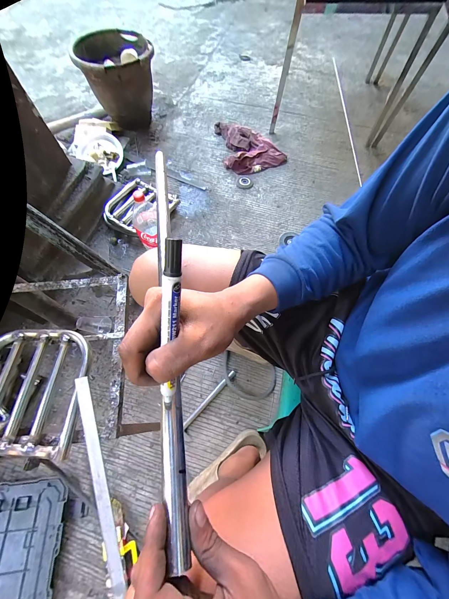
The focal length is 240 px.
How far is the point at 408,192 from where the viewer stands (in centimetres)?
24.2

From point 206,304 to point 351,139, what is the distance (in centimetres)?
150.2

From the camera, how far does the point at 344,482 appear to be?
0.930ft

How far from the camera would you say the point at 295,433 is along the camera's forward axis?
36.5 centimetres

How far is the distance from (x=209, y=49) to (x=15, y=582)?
8.609ft

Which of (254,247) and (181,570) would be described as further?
(254,247)

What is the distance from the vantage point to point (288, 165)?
1159 mm

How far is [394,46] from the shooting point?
1333mm

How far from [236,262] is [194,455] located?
2.028ft

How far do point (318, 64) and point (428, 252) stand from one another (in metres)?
1.974

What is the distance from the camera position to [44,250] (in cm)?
82.0

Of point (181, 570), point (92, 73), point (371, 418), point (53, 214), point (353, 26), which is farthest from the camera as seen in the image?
point (353, 26)

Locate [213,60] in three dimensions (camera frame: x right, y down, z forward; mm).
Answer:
(-74, -1571, 1558)

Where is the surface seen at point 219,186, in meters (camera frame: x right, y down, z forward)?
(-0.023, -0.535, 1.120)

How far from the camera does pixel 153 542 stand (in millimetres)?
170

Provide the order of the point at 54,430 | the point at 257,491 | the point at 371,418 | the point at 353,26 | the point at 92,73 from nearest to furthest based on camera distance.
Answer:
1. the point at 371,418
2. the point at 257,491
3. the point at 54,430
4. the point at 92,73
5. the point at 353,26

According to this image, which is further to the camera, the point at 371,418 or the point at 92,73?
the point at 92,73

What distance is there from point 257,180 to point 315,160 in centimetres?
32.2

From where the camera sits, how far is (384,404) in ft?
0.798

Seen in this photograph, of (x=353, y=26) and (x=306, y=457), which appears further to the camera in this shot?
(x=353, y=26)

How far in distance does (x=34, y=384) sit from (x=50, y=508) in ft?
1.136

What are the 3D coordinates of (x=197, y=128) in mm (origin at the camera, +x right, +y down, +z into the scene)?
(-146, -925, 1284)

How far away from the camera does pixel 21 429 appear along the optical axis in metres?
0.695
